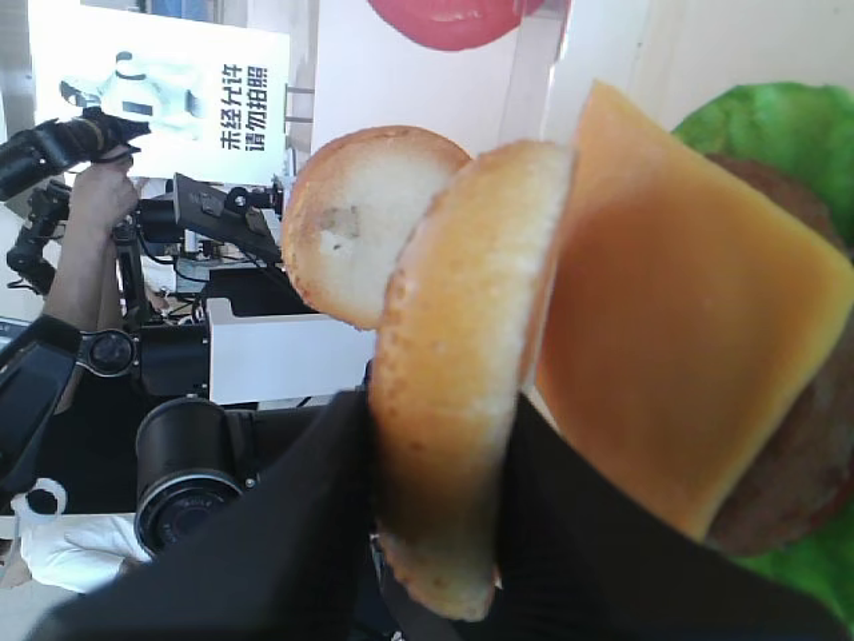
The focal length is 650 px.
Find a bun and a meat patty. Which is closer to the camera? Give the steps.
Bun: pixel (366, 187), depth ≈ 27.3 cm
Meat patty: pixel (802, 470), depth ≈ 11.6 cm
Comparison: 11.6 < 27.3
Answer: meat patty
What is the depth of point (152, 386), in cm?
88.3
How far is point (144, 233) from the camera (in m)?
1.43
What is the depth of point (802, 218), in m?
0.11
